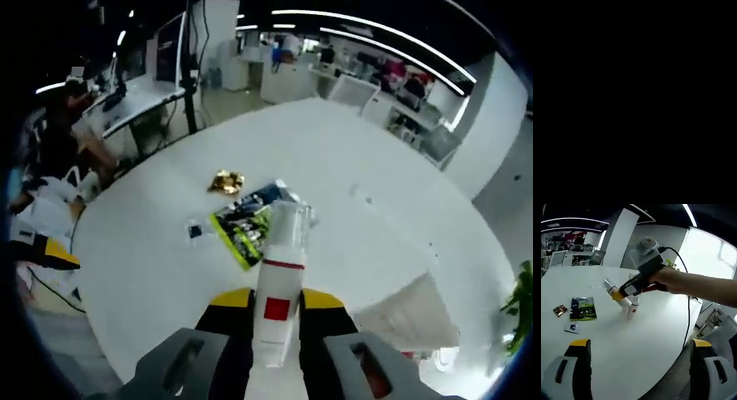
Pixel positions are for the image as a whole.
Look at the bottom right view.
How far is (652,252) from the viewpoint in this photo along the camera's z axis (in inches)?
6.36

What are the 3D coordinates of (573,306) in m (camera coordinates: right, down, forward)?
(-0.291, 0.019, 0.305)

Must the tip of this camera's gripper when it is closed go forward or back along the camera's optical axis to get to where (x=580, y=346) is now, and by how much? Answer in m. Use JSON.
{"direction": "back", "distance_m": 0.053}

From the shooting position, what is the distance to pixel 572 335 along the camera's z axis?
0.675 feet

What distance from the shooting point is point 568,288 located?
1.270 feet

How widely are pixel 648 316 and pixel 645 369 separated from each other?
27.9 cm

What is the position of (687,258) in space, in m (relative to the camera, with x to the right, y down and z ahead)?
(1.413, -1.282, 1.984)

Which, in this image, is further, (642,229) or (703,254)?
(642,229)

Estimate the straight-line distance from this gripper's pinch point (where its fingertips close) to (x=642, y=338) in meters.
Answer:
0.207

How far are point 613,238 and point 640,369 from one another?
10.024 ft

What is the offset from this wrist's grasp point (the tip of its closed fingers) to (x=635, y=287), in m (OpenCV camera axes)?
(-0.008, -0.084, 0.081)

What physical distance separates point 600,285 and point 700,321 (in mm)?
2395

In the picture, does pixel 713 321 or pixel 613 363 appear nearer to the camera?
pixel 613 363

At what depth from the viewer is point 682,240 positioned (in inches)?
74.94

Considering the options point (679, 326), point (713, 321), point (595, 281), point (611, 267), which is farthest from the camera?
point (713, 321)

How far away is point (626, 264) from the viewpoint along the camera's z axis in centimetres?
342.1

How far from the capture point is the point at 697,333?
1677 mm

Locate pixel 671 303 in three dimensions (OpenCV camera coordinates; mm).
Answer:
(275, 12, 697)

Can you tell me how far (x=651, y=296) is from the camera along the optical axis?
26.54 inches

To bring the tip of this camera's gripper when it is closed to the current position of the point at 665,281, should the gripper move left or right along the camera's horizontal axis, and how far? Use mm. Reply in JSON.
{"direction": "right", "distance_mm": 56}

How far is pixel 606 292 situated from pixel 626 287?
32.9 centimetres

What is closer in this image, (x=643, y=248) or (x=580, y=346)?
(x=580, y=346)

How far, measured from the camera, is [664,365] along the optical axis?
0.229m

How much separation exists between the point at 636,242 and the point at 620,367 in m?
3.899

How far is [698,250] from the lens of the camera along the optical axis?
1672 millimetres

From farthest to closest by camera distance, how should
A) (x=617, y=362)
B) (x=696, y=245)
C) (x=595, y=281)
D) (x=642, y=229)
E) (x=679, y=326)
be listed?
(x=642, y=229)
(x=696, y=245)
(x=595, y=281)
(x=679, y=326)
(x=617, y=362)

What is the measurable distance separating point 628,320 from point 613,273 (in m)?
0.688
